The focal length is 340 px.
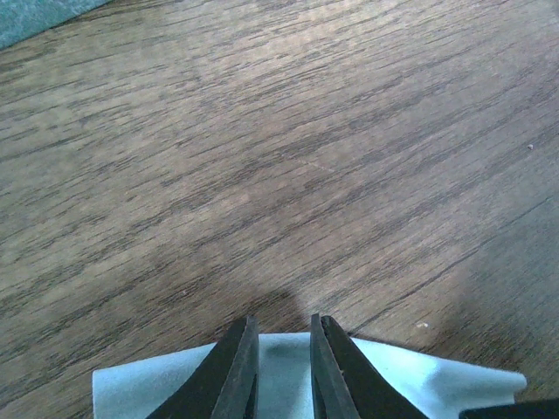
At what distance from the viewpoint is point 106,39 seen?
106 millimetres

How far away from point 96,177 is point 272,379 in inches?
3.04

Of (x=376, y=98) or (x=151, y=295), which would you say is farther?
(x=376, y=98)

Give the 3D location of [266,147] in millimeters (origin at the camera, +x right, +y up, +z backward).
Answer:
(-5, 21, -113)

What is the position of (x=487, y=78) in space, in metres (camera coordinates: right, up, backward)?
(0.087, 0.057, -0.144)

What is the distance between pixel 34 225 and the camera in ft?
0.30

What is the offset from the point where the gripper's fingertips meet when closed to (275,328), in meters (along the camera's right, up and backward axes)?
(-0.003, 0.000, -0.007)

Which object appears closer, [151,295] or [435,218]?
[151,295]

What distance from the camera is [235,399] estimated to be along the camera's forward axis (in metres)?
0.06

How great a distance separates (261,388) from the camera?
0.10 metres

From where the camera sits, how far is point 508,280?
126 mm

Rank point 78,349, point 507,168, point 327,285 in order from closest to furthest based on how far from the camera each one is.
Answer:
point 78,349 < point 327,285 < point 507,168

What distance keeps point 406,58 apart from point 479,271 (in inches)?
3.39

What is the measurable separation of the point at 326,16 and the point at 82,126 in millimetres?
95

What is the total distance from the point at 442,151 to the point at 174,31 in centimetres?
10.5

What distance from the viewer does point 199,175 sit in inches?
4.15

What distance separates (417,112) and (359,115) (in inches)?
1.00

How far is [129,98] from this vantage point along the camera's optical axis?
0.10m

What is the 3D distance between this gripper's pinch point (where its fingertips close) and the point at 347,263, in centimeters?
3.2

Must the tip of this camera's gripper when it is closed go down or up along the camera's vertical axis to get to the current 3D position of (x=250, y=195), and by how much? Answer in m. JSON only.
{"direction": "up", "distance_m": 0.040}

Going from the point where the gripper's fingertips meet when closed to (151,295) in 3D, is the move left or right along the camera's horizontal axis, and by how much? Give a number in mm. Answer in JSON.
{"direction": "left", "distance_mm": 37}

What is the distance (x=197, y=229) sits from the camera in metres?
0.10

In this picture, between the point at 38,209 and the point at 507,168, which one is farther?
the point at 507,168

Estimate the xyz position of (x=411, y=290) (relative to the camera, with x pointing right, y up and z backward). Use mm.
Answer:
(44, -26, -115)

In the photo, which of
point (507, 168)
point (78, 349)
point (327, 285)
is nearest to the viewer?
point (78, 349)

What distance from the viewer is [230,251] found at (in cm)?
10.3
